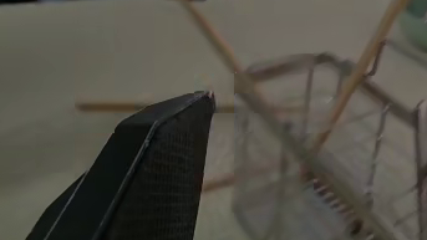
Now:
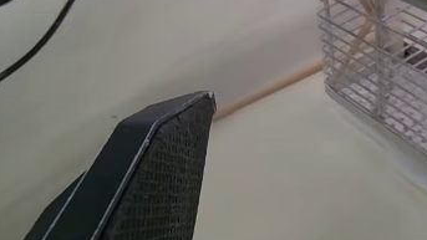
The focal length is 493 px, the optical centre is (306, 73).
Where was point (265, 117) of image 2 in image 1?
hidden
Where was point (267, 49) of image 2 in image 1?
hidden
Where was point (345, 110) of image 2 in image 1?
[246, 234]
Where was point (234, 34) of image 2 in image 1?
hidden
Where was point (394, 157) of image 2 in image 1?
out of view
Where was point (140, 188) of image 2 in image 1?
on the gripper
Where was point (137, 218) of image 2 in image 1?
on the gripper
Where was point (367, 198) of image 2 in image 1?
out of view
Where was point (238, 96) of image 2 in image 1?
hidden
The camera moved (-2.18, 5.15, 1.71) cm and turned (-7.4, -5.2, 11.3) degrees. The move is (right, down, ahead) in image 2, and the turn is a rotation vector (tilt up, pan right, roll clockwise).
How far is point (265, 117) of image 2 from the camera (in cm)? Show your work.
Same point in image 1: hidden, so can't triangulate
Depth: about 39.3 cm
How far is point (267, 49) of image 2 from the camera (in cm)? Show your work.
Same point in image 1: hidden, so can't triangulate
Depth: about 46.6 cm
